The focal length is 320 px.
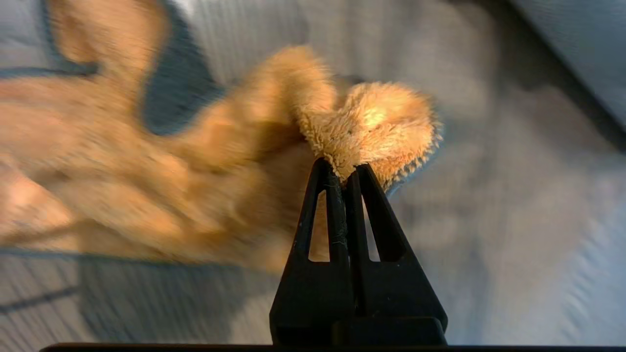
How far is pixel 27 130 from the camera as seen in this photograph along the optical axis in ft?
0.450

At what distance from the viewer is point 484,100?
21.9 centimetres

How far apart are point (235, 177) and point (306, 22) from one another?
0.087m

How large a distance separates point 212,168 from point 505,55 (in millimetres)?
203

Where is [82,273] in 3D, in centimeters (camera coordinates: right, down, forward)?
(-12.2, 4.9, 16.8)

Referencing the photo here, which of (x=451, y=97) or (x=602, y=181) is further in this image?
(x=602, y=181)

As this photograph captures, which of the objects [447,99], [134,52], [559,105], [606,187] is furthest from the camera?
[606,187]

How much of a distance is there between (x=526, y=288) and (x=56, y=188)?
39.6 cm

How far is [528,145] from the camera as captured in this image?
0.820 feet

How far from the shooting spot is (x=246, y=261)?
19.7cm

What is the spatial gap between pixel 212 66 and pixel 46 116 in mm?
74

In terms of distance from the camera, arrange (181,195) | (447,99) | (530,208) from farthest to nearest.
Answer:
1. (530,208)
2. (447,99)
3. (181,195)

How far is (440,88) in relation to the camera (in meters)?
0.203

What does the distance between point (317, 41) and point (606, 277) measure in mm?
438

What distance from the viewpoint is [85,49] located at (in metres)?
0.132

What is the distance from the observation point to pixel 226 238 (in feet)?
0.603

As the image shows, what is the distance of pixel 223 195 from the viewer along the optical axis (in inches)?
6.70

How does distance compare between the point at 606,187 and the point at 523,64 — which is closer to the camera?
the point at 523,64

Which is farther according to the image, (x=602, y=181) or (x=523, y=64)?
(x=602, y=181)

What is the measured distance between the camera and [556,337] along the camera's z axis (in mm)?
379

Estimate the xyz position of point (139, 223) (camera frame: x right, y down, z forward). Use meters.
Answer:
(-0.091, 0.022, 0.167)

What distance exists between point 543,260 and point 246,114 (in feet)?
1.082

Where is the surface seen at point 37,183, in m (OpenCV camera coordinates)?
(-0.125, 0.001, 0.144)
